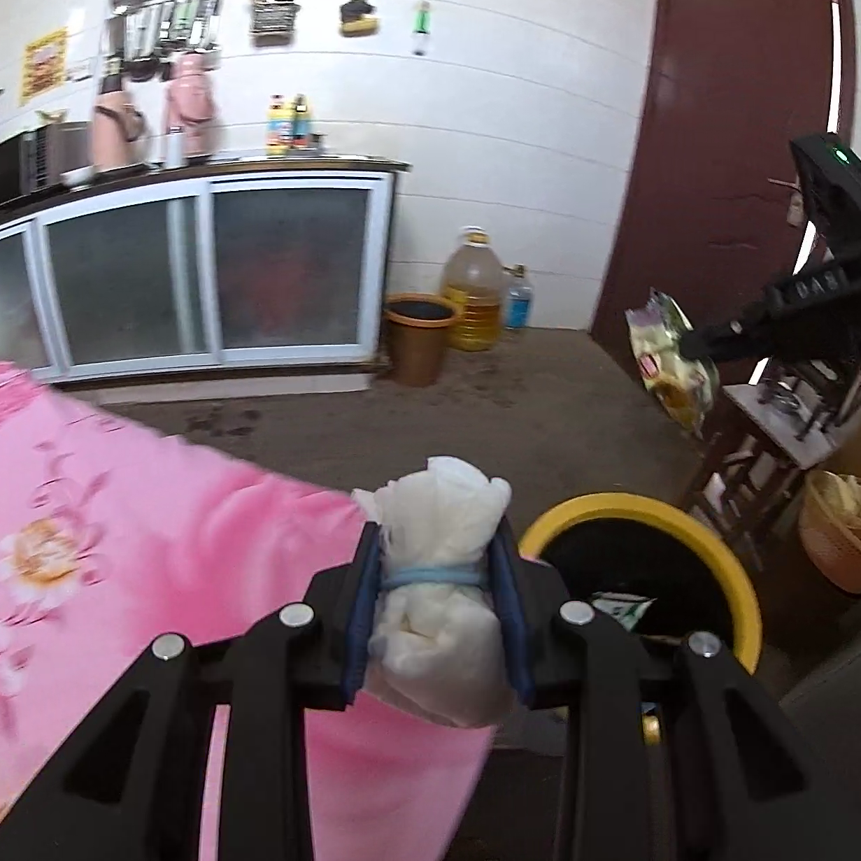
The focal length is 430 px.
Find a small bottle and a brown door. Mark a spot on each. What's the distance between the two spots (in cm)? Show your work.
Small bottle: pixel (519, 297), depth ≈ 181.8 cm
Brown door: pixel (727, 126), depth ≈ 100.4 cm
Offset in the image plane ≈ 88.1 cm
Depth offset = 181.8 − 100.4 = 81.4 cm
Total distance = √(offset in the image plane² + depth offset²) = √(88.1² + 81.4²) = 119.9 cm
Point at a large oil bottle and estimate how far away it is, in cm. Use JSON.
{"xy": [473, 287], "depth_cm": 165.0}
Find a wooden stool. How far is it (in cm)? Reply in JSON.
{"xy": [777, 433], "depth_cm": 75.3}
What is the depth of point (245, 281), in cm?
110.8
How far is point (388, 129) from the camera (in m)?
1.370
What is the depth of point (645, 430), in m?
1.483
